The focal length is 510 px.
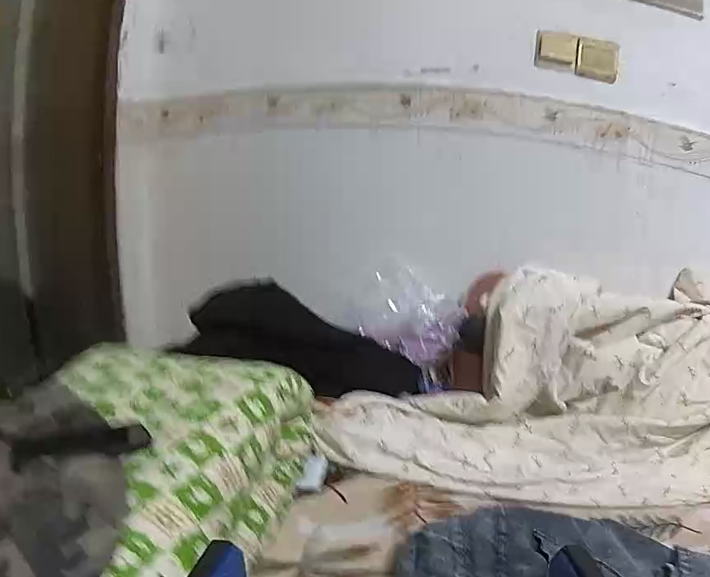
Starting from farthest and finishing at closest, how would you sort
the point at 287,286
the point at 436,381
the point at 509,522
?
the point at 287,286 → the point at 436,381 → the point at 509,522

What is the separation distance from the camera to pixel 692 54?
2.759 feet

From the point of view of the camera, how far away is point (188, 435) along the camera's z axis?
1.485ft

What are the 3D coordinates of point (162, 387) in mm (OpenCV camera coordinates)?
(-222, 105, 547)

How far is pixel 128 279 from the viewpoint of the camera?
1.224 metres

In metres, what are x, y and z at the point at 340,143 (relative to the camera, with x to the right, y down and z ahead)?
(-0.035, -0.320, 1.086)

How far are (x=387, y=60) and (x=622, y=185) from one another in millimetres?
553

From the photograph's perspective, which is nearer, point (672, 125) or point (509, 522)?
point (509, 522)

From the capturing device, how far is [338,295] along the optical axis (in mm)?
1152

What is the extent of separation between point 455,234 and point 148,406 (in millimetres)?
736

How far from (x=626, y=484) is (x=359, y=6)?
1066mm

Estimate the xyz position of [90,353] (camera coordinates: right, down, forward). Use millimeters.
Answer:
(-386, 76, 669)

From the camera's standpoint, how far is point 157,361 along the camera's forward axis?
24.39 inches

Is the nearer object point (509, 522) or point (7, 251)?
point (509, 522)

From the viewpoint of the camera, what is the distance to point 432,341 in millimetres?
862

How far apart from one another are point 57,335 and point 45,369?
83 mm

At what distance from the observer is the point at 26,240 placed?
927 millimetres

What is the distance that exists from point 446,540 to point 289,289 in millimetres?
803

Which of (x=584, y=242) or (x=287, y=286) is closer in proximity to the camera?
(x=584, y=242)

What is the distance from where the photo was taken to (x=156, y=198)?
1231 mm

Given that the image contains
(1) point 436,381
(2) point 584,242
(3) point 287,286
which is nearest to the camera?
(1) point 436,381

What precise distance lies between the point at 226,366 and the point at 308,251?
0.580 meters

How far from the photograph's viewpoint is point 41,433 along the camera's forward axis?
1.349 feet
